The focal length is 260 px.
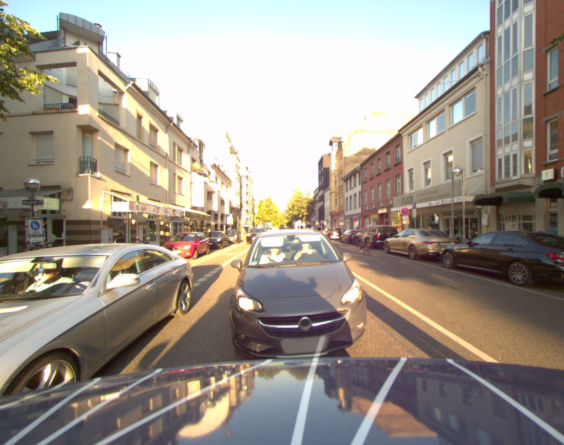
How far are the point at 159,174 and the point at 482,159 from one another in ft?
71.8

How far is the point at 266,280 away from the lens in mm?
3349

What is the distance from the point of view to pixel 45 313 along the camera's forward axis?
9.55 feet

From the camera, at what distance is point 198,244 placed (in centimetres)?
1509

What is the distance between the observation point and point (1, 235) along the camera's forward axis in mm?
16220

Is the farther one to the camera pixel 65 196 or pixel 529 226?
pixel 65 196

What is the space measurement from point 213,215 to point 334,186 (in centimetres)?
2228

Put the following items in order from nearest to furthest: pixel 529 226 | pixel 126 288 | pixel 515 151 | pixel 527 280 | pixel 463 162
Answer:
pixel 126 288 → pixel 527 280 → pixel 515 151 → pixel 529 226 → pixel 463 162

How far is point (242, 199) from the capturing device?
211 feet

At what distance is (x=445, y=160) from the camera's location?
16.0m

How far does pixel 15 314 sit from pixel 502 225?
51.9 feet

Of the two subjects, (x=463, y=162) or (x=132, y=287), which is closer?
(x=132, y=287)

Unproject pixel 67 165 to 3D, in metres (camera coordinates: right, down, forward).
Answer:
(-10.36, -2.78, 14.39)

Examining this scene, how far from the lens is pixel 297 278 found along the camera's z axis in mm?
3462

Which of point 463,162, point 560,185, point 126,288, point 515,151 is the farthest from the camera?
point 463,162

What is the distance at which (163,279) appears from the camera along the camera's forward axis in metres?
4.41

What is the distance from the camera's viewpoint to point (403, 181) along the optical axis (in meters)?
21.7

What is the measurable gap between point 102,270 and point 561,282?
8.46m

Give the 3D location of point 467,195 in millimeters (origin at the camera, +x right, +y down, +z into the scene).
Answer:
(10681, -1572, 13751)

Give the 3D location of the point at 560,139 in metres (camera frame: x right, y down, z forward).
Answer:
(10.56, -3.16, 8.64)

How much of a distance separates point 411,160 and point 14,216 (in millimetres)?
25028

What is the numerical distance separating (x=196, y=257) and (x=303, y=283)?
41.0 feet

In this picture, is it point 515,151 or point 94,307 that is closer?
point 94,307
